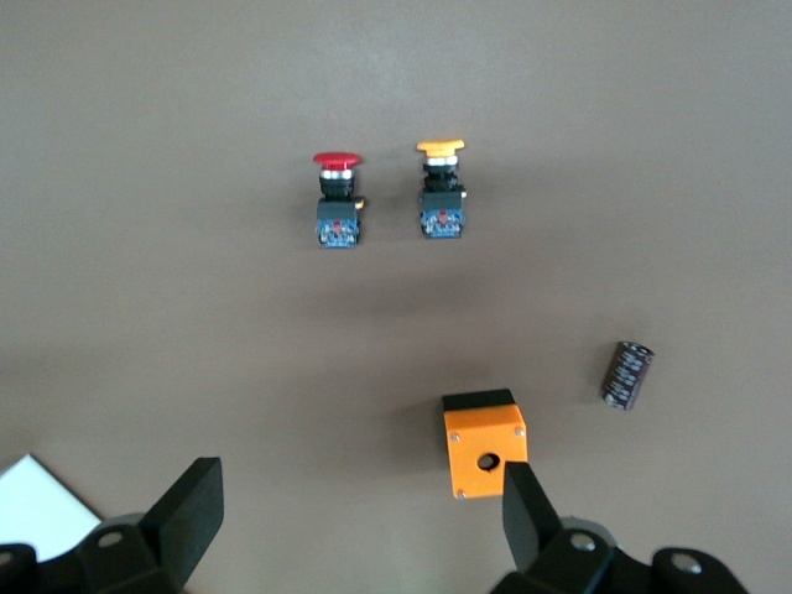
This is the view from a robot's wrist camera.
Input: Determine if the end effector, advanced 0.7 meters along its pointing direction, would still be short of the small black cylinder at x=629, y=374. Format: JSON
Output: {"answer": false}
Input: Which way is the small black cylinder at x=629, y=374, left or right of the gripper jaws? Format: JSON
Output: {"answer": "right"}
